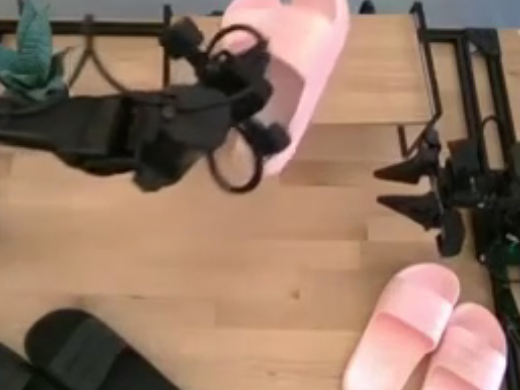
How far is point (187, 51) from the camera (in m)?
0.675
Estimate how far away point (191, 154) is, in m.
0.602
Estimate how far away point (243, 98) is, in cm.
63.9
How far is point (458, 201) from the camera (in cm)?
86.7
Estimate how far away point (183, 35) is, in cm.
66.7
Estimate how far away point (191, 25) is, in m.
0.667
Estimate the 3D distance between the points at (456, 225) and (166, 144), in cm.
42.7
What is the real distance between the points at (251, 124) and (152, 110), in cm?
17.5
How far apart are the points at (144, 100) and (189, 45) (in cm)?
8.0
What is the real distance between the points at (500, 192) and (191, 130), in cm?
50.2
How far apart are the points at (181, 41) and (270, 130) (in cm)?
13.5
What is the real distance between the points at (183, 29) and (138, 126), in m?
0.116
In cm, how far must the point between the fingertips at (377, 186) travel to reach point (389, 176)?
3.0
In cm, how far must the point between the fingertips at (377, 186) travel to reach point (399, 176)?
4.3
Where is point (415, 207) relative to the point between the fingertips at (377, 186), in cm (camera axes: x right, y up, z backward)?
4.5, -2.5, 2.7
